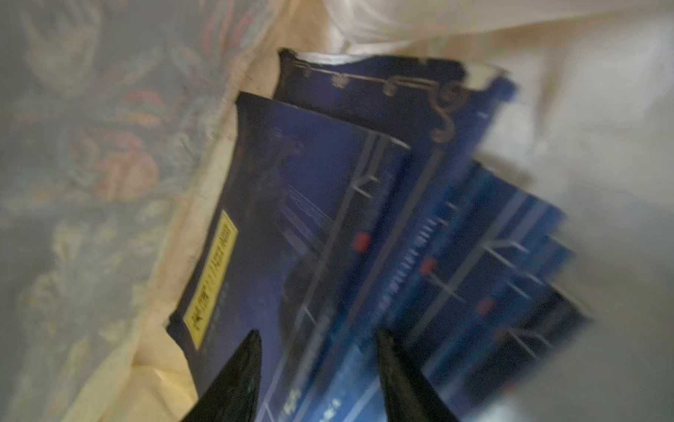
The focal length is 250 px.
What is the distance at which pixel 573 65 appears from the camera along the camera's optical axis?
8.6 cm

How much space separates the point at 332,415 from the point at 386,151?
0.095m

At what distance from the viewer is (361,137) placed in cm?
9.9

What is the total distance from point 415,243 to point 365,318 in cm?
3.0

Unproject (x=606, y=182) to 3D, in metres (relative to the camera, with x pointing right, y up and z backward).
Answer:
(0.085, 0.009, -0.085)

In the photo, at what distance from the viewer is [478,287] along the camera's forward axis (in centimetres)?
8.8

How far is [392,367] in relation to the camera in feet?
0.272

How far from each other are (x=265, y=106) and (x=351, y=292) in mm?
107

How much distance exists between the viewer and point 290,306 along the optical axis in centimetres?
10.9

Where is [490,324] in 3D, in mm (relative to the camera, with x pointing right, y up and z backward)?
(51, -36, -89)

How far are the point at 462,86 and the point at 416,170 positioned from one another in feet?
0.092

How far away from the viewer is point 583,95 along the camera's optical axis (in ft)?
0.278

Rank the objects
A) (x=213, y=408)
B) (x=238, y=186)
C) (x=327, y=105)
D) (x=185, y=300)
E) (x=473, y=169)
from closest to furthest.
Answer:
1. (x=213, y=408)
2. (x=473, y=169)
3. (x=327, y=105)
4. (x=238, y=186)
5. (x=185, y=300)

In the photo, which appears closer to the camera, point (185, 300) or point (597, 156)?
point (597, 156)

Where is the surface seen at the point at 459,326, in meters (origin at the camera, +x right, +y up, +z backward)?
(0.042, -0.037, -0.090)

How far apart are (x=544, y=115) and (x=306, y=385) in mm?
127

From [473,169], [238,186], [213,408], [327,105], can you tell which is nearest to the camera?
[213,408]

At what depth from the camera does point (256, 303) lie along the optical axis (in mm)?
124

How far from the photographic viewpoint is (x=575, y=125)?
0.285 ft

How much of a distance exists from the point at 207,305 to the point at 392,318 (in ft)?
0.405

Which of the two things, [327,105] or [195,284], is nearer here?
[327,105]

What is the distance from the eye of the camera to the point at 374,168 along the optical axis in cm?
9.4
